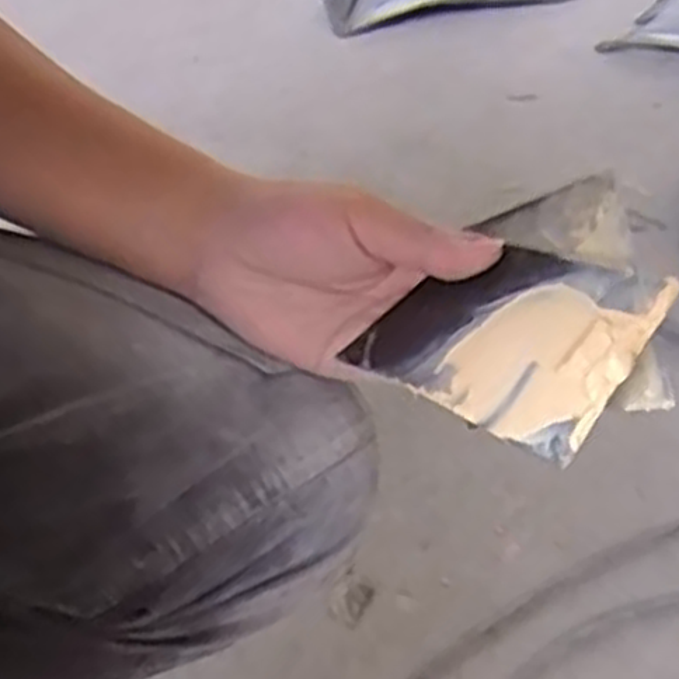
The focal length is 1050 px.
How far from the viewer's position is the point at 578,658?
0.621 m

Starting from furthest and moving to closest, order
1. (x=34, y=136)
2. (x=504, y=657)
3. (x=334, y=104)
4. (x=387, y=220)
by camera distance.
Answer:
(x=334, y=104)
(x=504, y=657)
(x=34, y=136)
(x=387, y=220)

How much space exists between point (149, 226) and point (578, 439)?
0.211 metres

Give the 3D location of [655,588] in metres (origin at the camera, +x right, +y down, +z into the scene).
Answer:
(0.198, 0.156, 0.650)

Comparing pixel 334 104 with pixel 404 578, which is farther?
pixel 334 104

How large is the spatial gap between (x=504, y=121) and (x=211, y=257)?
758mm

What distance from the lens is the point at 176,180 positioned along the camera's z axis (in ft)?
1.465

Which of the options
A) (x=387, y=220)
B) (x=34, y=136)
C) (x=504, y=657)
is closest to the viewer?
(x=387, y=220)

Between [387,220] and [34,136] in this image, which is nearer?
[387,220]

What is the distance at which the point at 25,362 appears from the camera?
0.418 m

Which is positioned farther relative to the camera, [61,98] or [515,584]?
[515,584]

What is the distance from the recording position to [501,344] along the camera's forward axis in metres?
0.374

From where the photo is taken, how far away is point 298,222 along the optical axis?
0.426 m

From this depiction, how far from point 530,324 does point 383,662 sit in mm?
334

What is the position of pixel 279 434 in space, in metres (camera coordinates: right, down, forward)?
(-0.023, 0.037, 0.423)

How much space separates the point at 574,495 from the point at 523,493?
0.034 metres

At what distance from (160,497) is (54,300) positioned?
97 mm

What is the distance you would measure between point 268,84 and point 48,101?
0.882 m

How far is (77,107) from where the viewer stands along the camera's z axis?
1.504ft

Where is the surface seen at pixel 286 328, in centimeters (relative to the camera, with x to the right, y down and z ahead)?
(-2.1, -0.5, 43.4)

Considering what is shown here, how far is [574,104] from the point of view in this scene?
111.3 centimetres

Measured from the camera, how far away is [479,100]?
117.0cm

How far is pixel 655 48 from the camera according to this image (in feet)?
3.897
